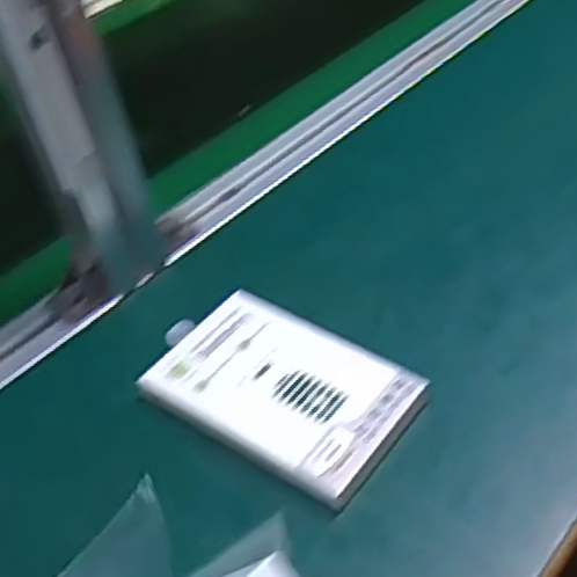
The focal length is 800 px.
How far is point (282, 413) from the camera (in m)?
0.42
